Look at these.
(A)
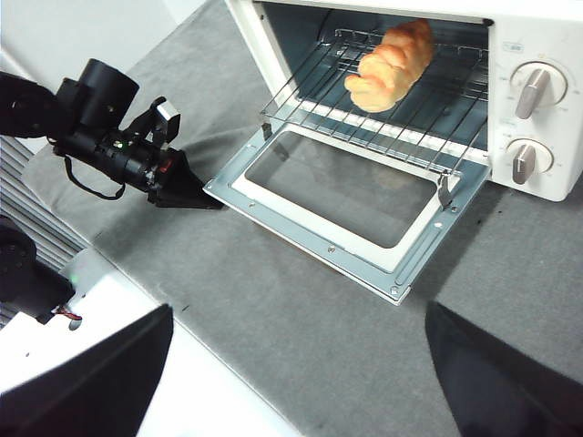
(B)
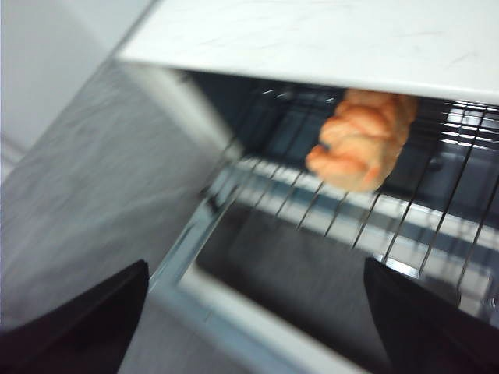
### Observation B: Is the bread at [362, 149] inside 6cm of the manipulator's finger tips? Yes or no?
No

